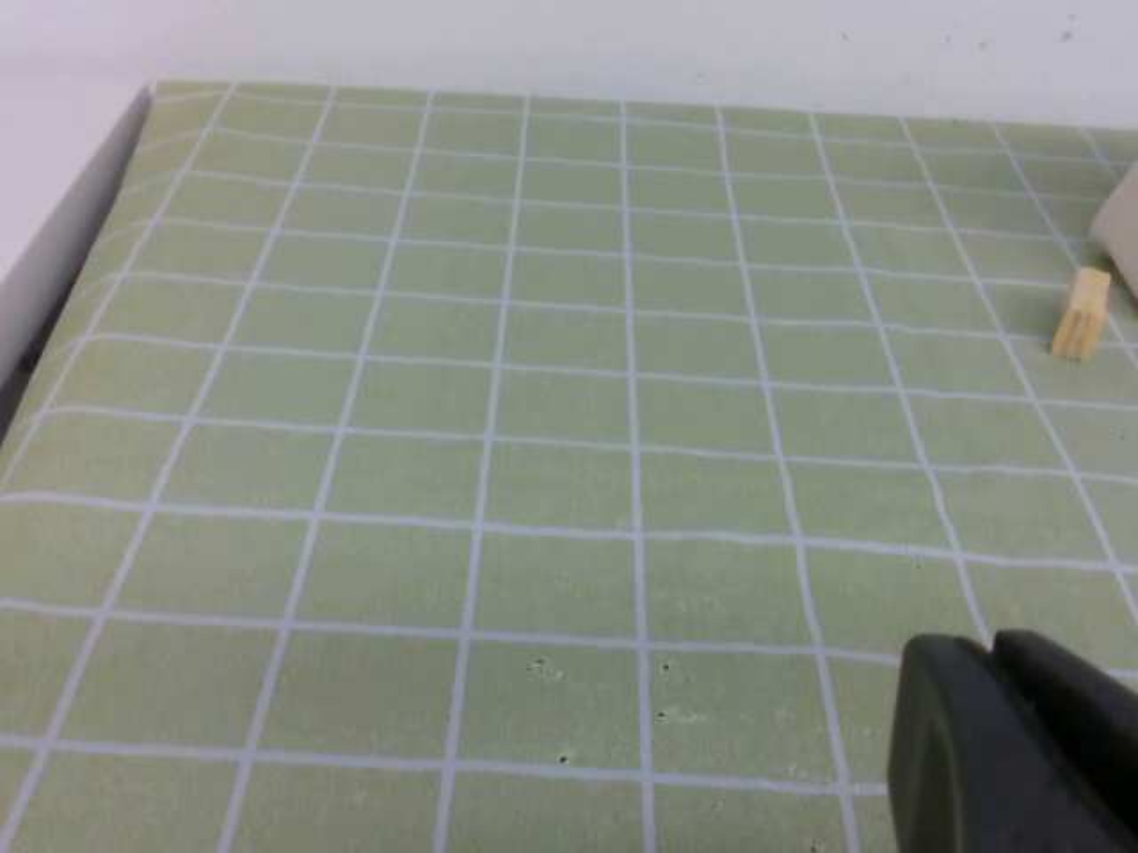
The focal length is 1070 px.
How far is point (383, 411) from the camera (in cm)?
36.9
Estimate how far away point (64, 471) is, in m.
0.34
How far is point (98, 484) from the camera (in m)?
0.33
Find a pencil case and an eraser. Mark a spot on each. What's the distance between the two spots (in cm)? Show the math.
Pencil case: at (1121, 210), depth ≈ 47.1 cm
Eraser: at (1078, 313), depth ≈ 41.5 cm
Offset across the image ≈ 6.9 cm
Depth offset = 47.1 - 41.5 = 5.6 cm
Distance = √(offset across the image² + depth offset²) = √(6.9² + 5.6²) = 8.9 cm
